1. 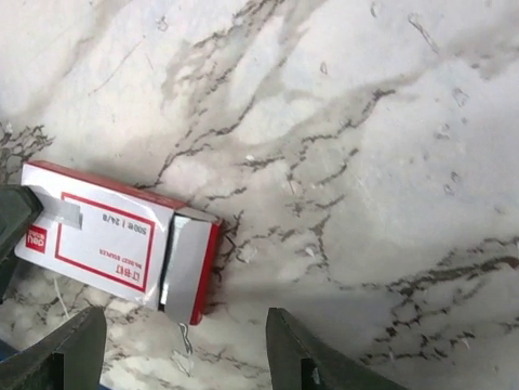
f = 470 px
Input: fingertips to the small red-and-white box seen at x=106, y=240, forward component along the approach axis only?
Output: roughly 0.034 meters
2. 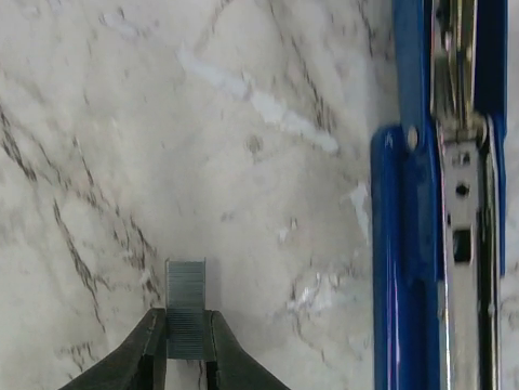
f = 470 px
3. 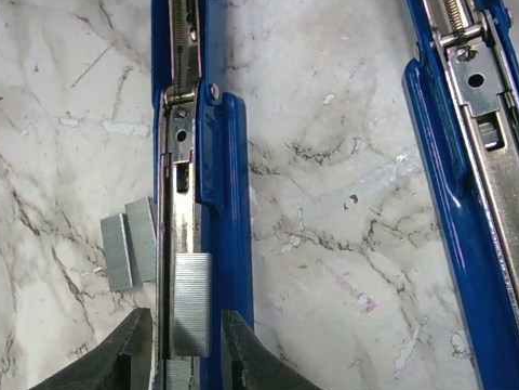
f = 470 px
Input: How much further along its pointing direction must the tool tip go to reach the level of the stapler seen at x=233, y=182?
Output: roughly 0.057 meters
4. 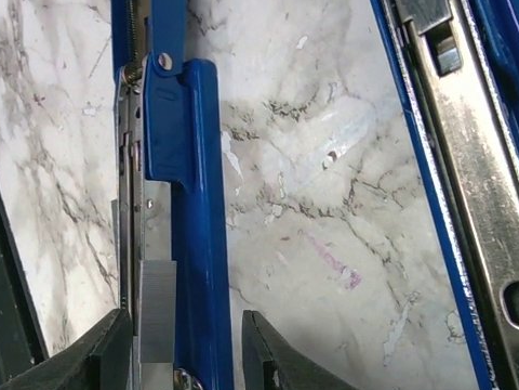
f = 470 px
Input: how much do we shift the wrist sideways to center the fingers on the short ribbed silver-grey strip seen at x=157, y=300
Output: 0.011 meters left
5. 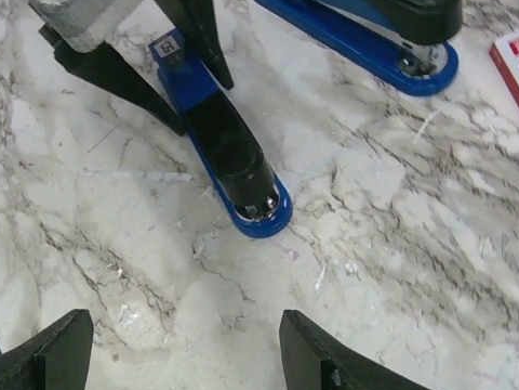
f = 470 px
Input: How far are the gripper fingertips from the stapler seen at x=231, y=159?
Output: roughly 0.113 meters
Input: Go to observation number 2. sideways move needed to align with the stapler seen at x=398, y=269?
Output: 0.067 meters right
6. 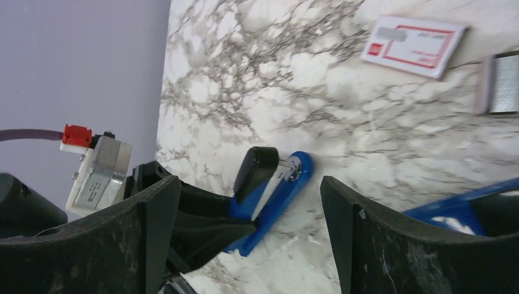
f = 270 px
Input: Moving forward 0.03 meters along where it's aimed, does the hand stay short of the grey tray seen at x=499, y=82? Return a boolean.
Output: true
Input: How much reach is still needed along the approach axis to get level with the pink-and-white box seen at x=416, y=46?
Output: roughly 0.109 meters
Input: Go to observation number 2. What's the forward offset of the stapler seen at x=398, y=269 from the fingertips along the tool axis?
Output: roughly 0.012 meters
